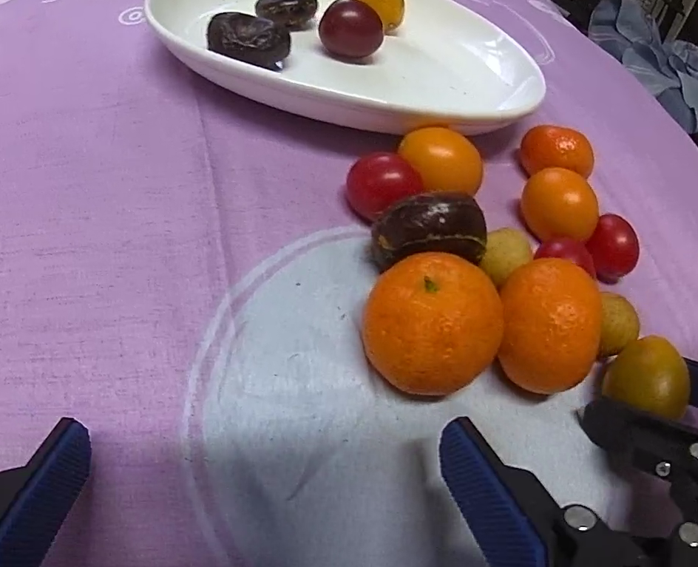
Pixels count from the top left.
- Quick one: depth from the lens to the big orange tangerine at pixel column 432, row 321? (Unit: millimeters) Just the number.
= 124
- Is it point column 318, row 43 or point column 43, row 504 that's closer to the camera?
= point column 43, row 504
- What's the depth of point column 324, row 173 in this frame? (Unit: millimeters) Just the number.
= 193
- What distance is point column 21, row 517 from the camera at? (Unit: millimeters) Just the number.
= 60
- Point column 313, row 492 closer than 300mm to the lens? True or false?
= True
